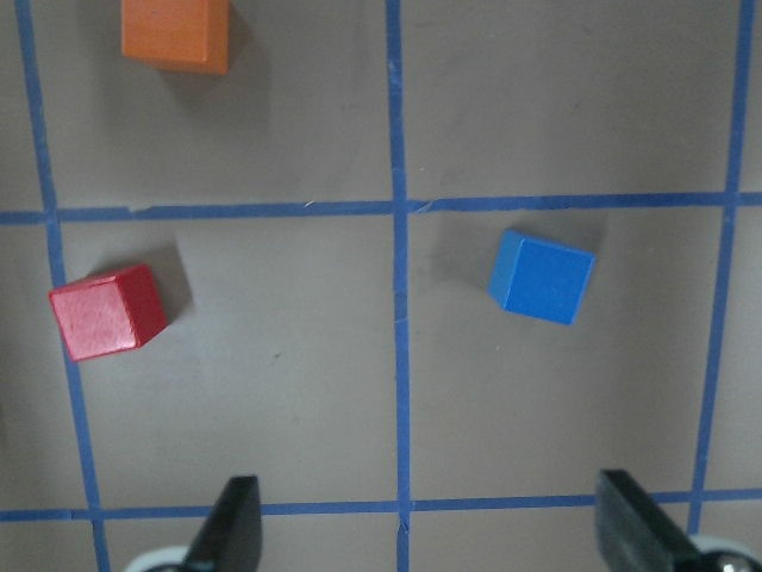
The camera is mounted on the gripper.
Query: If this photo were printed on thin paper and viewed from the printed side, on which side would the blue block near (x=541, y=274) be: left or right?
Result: Right
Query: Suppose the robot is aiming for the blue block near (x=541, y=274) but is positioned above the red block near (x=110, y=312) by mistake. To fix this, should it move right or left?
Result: Right
